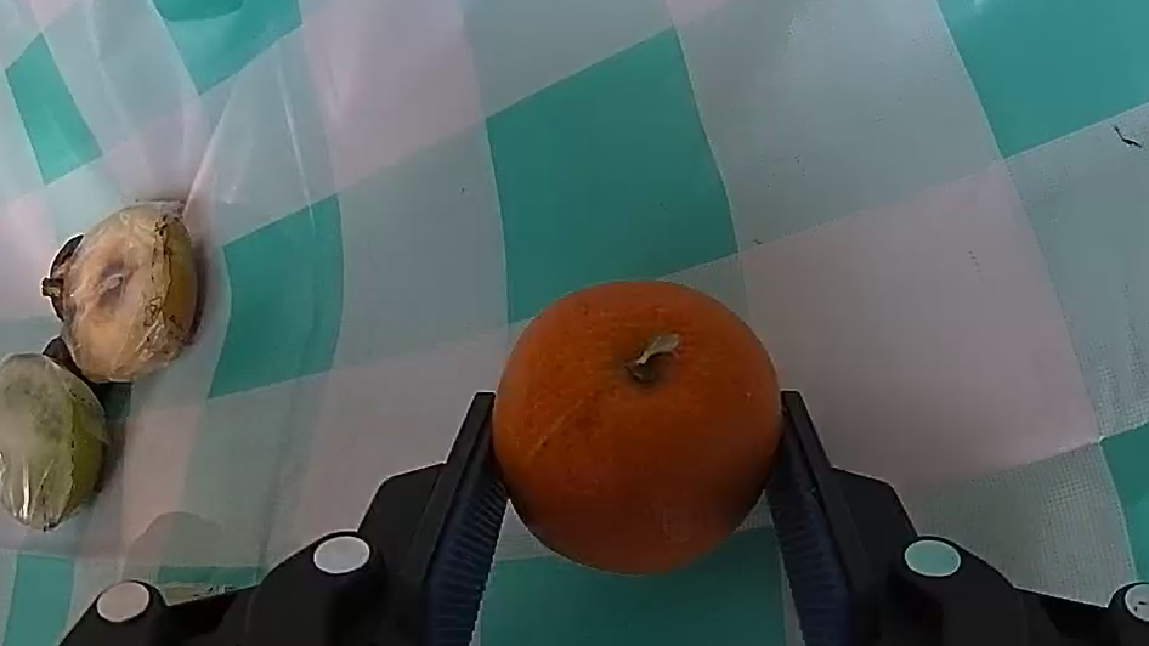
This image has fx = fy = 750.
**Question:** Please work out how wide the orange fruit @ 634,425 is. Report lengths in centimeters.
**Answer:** Around 4.0 centimeters across.

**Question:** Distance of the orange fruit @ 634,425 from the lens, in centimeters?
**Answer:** Somewhere near 9.5 centimeters.

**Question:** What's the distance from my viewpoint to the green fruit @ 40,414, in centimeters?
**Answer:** Maybe 18.3 centimeters.

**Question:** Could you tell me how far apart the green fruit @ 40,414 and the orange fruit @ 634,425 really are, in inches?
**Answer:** That's roughly 8.6 inches.

